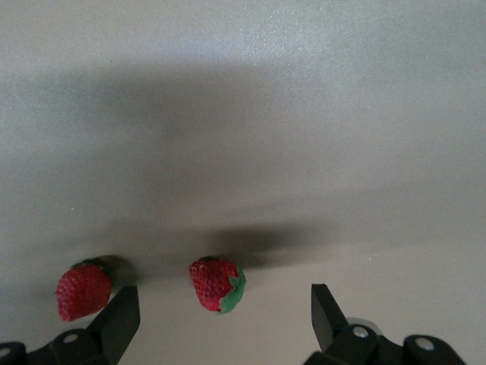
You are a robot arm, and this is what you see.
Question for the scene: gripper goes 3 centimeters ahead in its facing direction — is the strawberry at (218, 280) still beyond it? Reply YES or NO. NO
